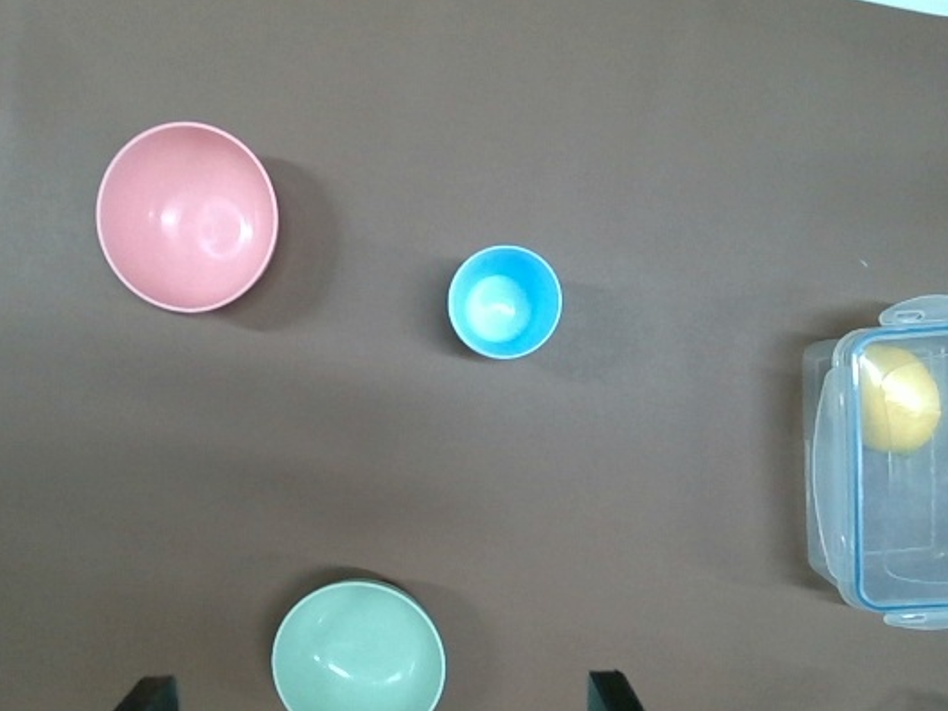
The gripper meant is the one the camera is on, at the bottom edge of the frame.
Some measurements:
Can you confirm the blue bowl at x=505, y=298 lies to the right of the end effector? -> Yes.
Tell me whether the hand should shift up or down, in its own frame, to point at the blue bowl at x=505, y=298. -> It's up.
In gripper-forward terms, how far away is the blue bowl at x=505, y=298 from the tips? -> Estimated 39.8 cm.
